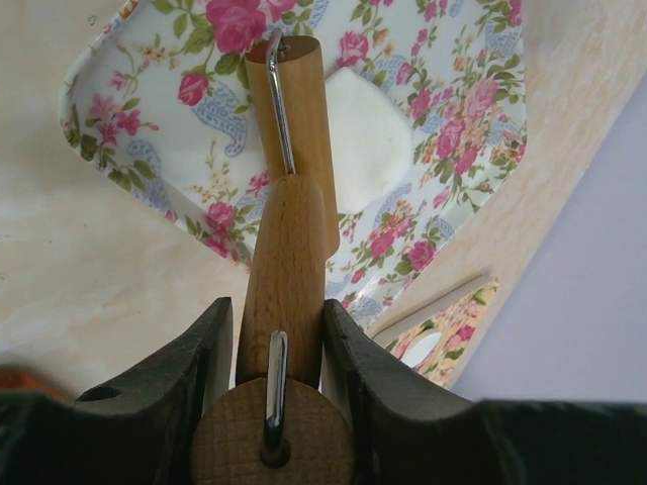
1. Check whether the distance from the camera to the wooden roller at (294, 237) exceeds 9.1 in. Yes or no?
no
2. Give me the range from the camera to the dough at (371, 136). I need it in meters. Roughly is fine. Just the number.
0.24
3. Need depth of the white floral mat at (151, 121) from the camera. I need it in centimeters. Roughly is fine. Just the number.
16
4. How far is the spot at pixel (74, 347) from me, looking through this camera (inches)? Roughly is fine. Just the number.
8
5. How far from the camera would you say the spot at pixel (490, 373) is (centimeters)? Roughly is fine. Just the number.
73
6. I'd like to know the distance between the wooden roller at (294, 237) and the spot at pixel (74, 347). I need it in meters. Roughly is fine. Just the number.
0.14
